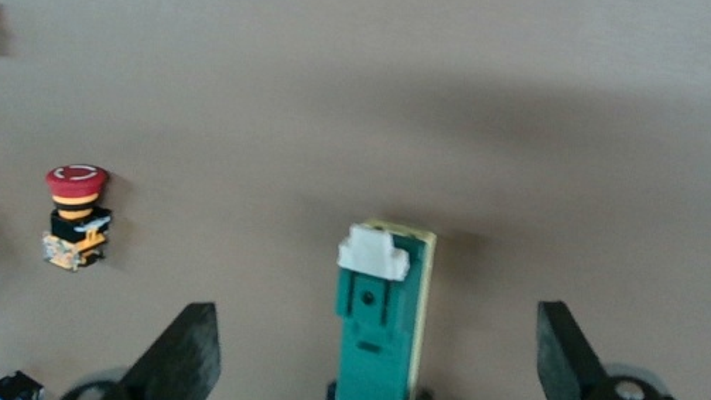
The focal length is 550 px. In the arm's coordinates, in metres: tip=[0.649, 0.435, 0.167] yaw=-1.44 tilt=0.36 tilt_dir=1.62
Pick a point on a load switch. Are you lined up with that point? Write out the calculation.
Load switch: pixel (378, 339)
Spot straight below the gripper: (497, 197)
Error right in the picture ≈ -0.066 m
Error up in the picture ≈ -0.084 m
Picture right, in the arm's axes = (cos(yaw), sin(yaw)) = (cos(-1.44), sin(-1.44)) = (0.130, -0.991)
Picture up, in the arm's axes = (-sin(yaw), cos(yaw)) = (0.991, 0.130)
Move = error right * picture right + error up * picture up = -0.066 * (0.130, -0.991) + (-0.084) * (0.991, 0.130) = (-0.092, 0.054) m
Goal = tip + move = (0.649, 0.435) + (-0.092, 0.054) = (0.557, 0.489) m
Distance to move = sqrt((-0.092)^2 + 0.054^2) = 0.107 m
Lined up (within 0.02 m)? 0.107 >= 0.02, so no
